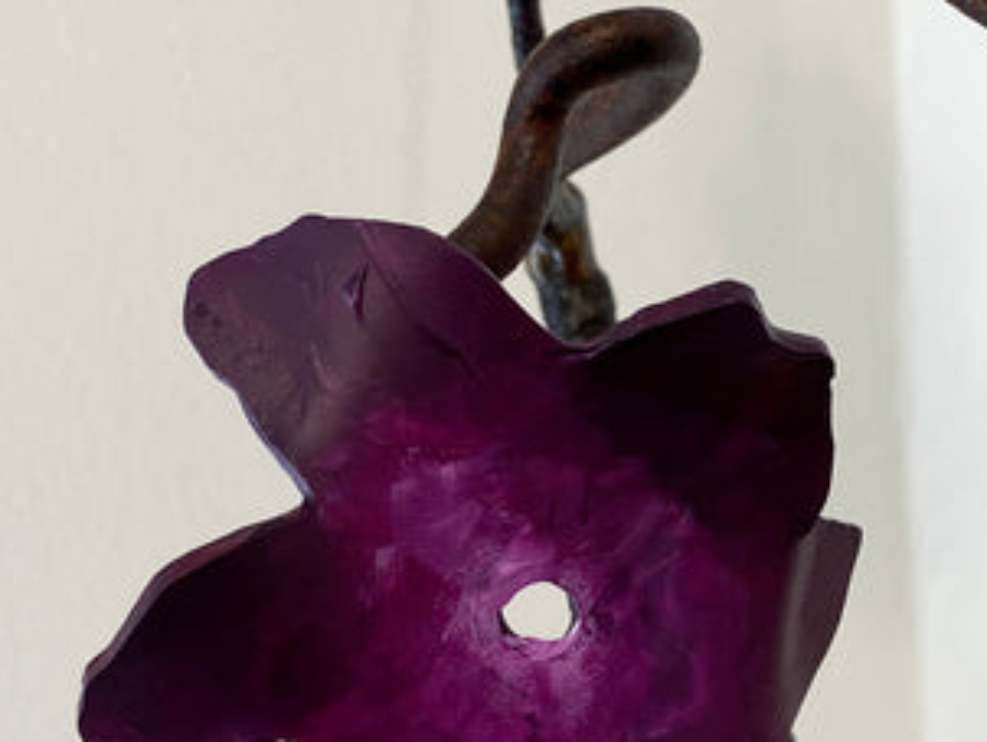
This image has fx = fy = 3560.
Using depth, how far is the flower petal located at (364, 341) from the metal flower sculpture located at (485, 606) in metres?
0.04 metres
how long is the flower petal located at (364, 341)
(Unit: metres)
0.04 metres
